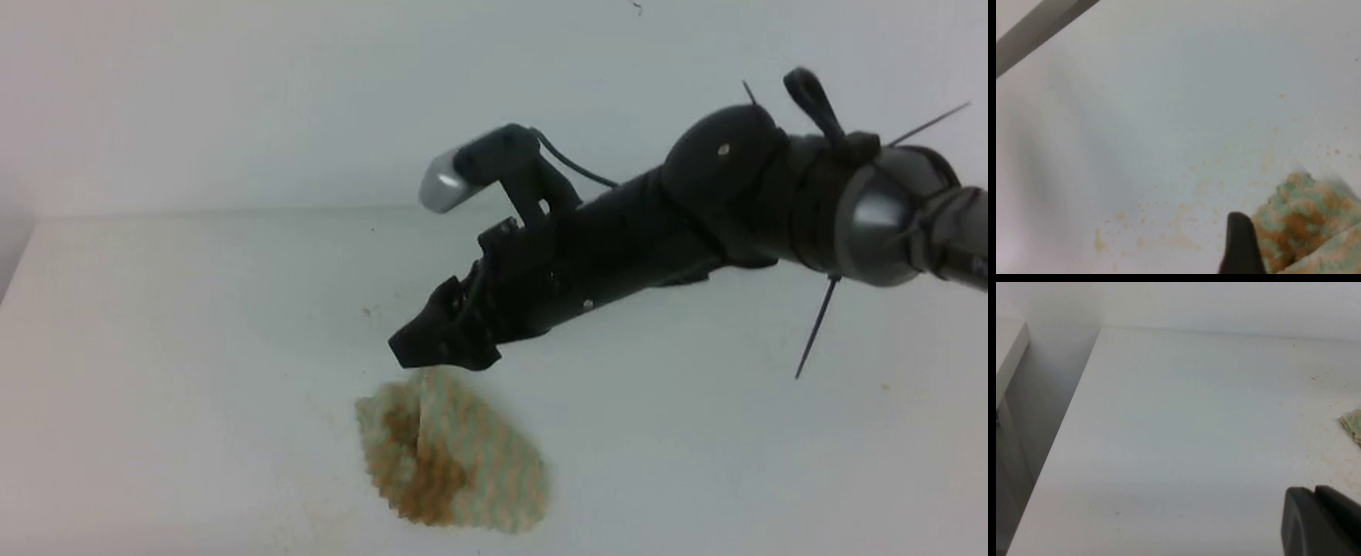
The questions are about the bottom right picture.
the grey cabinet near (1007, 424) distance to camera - 646 mm
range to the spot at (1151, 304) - 563 mm
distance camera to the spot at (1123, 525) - 289 mm
